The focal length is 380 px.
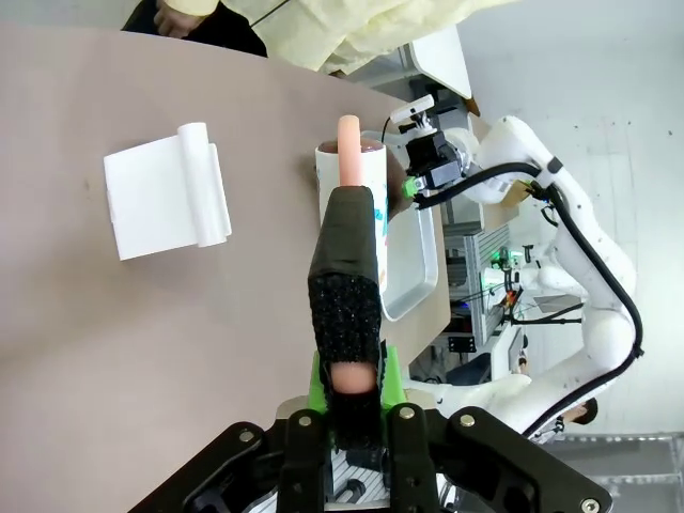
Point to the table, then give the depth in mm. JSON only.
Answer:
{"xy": [106, 343], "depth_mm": 311}

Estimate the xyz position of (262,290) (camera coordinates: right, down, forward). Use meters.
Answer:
(-0.112, 0.017, 0.487)

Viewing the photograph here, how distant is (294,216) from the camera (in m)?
0.542

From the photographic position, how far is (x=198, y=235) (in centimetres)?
31.8

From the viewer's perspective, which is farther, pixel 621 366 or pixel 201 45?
pixel 621 366

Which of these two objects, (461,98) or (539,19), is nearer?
(539,19)

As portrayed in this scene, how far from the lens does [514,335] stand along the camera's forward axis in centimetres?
253.1

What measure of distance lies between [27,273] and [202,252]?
198 millimetres

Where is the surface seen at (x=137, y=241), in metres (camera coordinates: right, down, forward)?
(-0.199, -0.033, 0.324)

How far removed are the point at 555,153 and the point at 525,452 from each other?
4.017 m

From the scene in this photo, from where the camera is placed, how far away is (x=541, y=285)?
1.890 meters

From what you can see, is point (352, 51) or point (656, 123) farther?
point (656, 123)

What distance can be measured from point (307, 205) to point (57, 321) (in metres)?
0.382

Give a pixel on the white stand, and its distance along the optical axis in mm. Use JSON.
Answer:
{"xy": [165, 202], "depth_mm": 320}

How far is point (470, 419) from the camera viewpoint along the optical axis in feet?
0.331

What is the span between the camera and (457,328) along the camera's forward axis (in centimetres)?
217.0

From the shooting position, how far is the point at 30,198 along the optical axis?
248 millimetres

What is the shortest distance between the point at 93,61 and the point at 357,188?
0.337 m

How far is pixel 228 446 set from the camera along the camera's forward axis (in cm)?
9.4
